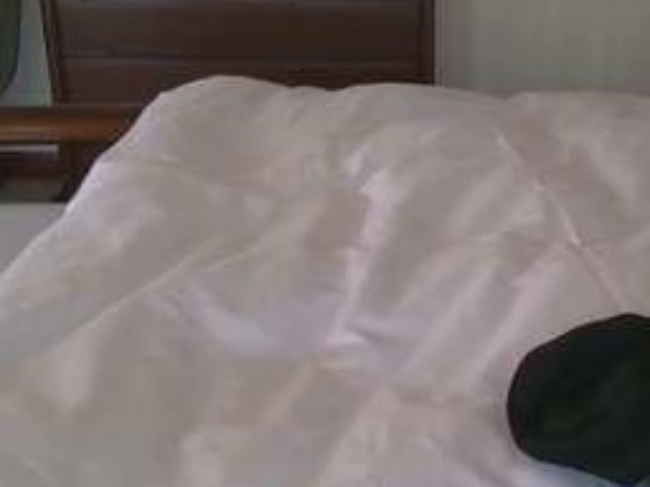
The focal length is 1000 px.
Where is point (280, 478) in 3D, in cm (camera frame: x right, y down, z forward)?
(-2.2, 12.2, 52.6)

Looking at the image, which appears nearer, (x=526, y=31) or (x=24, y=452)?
(x=24, y=452)

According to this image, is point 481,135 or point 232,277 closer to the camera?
point 232,277

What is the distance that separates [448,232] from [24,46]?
111.03 inches

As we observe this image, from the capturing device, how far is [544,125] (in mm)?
1441

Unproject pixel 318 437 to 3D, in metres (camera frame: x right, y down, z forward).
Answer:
(-0.003, 0.110, 0.571)

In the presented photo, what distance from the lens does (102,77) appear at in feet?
10.494

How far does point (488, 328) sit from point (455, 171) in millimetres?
427

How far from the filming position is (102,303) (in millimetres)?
725

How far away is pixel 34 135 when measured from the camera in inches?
68.56

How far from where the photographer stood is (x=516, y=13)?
142.14 inches

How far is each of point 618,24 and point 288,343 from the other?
10.595 ft

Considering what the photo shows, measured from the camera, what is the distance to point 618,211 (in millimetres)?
976

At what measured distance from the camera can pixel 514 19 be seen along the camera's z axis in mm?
3616

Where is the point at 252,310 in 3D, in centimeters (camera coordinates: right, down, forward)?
(-5.0, 5.0, 75.1)

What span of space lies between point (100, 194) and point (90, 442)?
0.492 metres

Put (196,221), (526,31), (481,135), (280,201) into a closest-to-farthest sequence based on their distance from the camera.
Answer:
(196,221) → (280,201) → (481,135) → (526,31)

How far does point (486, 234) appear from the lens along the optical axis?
0.900m

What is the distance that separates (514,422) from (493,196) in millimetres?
503

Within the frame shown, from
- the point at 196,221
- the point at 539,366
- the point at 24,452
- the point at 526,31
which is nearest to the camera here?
the point at 24,452

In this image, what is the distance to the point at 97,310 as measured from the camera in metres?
0.715

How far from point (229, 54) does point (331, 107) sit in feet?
5.700

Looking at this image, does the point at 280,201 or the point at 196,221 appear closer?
the point at 196,221
